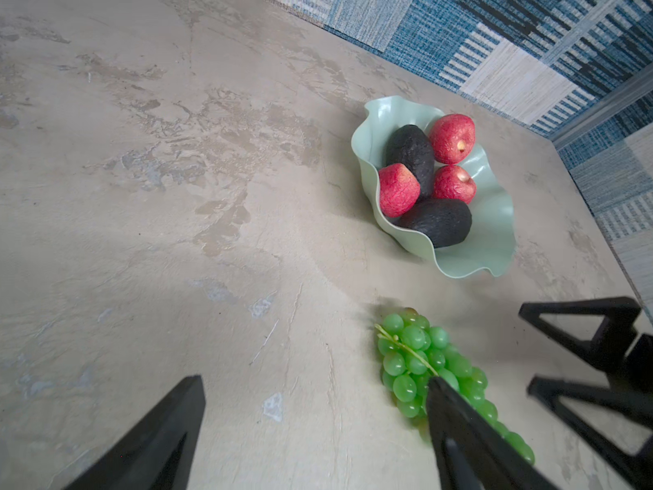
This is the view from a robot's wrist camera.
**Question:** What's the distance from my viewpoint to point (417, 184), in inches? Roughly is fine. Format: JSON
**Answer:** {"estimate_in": 12}

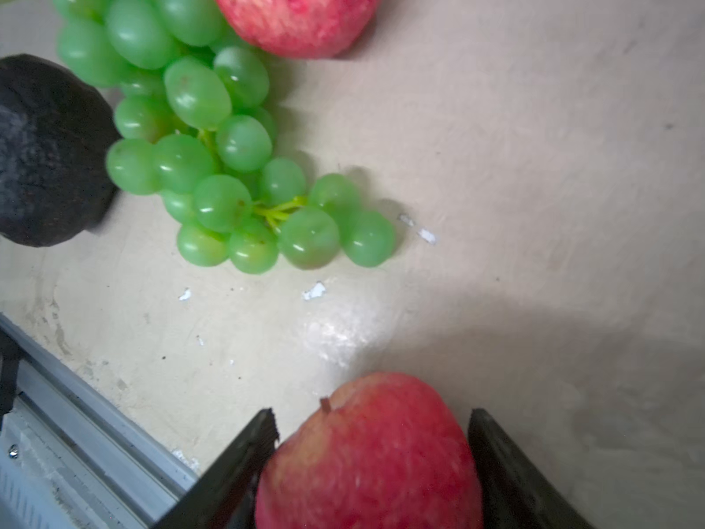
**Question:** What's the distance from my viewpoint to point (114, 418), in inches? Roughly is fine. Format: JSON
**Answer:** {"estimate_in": 8}

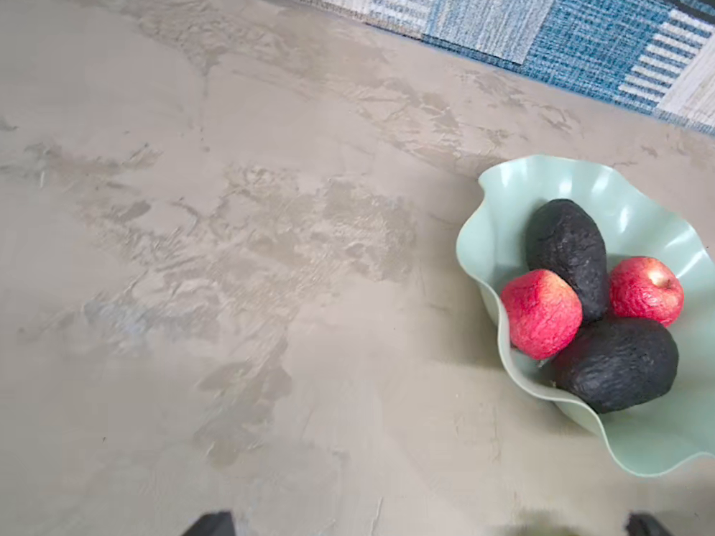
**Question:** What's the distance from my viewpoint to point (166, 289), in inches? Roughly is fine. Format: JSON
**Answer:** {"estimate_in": 12}

